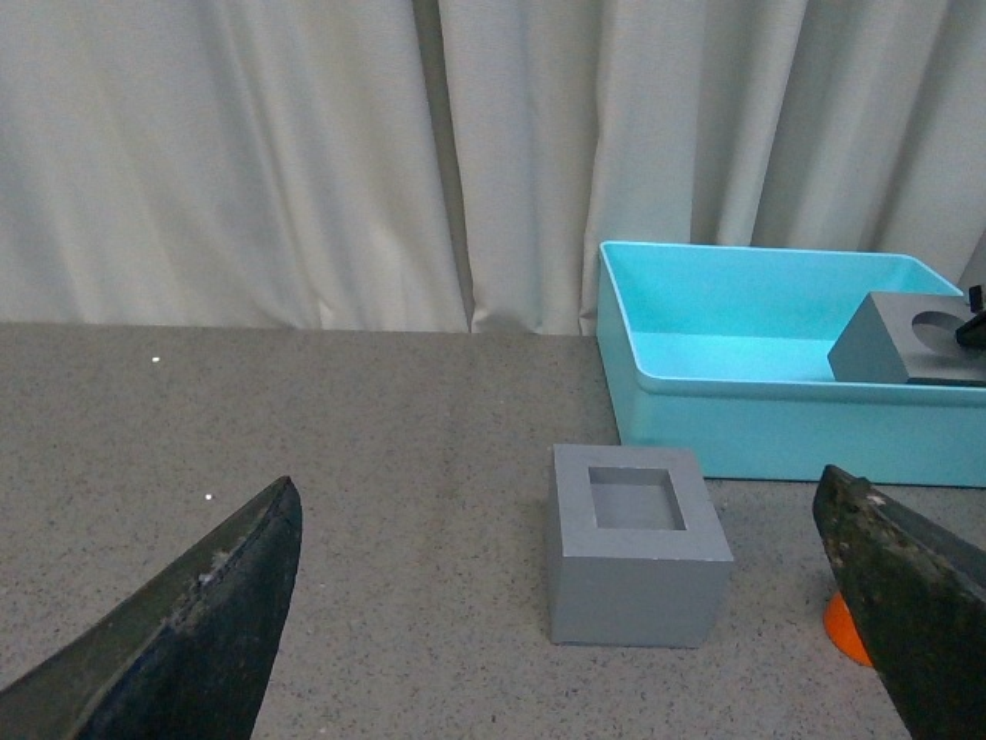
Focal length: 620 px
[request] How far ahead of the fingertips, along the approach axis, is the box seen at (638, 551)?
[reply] 15.9 centimeters
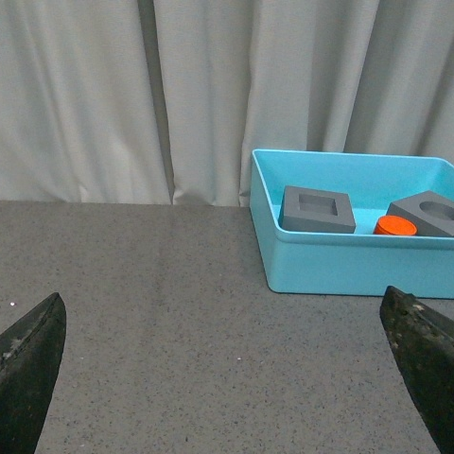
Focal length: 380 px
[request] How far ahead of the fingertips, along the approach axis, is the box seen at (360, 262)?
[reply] 29.5 centimeters
